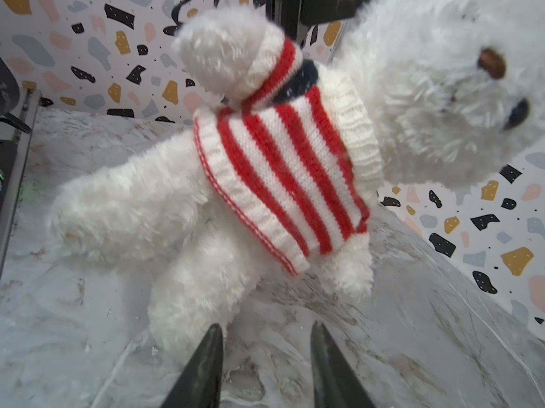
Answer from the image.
### If a tag for the gripper must sit beside it facing away from the dark eye, should it go on the gripper's right or left side?
left

### One statement says the teddy bear is right of the image centre; another says it is left. Which should be rejected, the second or the first?
the second

### Would moving the dark eye leftward in the camera view bring it horizontally closer to the teddy bear?
yes

